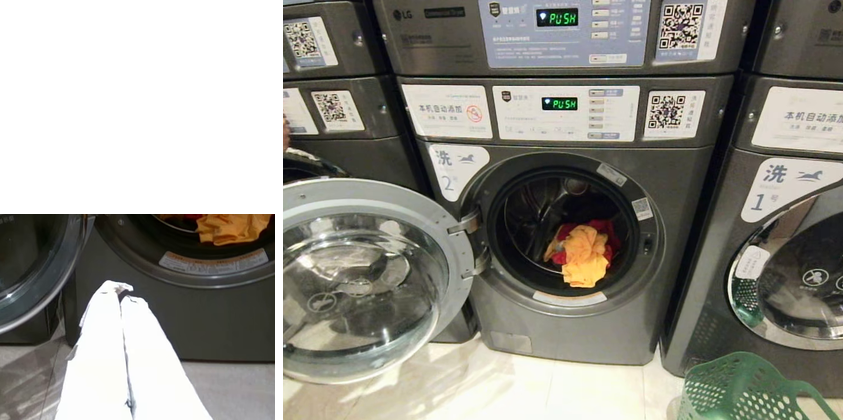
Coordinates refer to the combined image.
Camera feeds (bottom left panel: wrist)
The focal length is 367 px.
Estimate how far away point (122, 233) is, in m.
0.823
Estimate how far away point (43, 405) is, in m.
0.974
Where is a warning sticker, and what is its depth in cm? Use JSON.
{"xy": [212, 263], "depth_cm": 85.6}
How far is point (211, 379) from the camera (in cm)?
102.4
